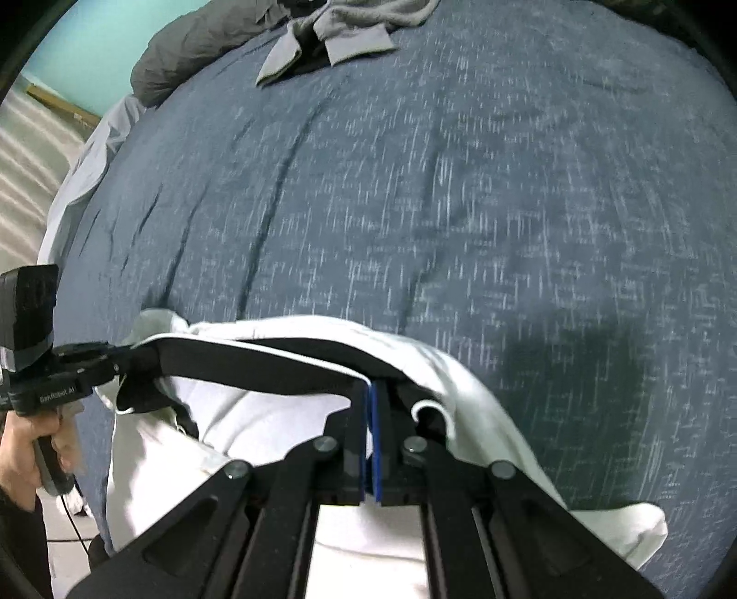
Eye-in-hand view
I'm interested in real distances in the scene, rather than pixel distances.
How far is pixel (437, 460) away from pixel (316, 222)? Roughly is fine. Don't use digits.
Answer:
fourteen centimetres
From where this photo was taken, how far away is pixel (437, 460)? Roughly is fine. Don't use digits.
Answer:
seven centimetres
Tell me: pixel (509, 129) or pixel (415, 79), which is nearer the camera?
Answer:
pixel (509, 129)
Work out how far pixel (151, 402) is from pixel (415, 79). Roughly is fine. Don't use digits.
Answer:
thirty-three centimetres
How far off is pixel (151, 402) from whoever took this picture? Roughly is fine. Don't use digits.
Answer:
sixteen centimetres
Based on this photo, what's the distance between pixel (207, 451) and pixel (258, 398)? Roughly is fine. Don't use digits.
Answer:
seven centimetres
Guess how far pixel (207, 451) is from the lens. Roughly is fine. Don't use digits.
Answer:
sixteen centimetres
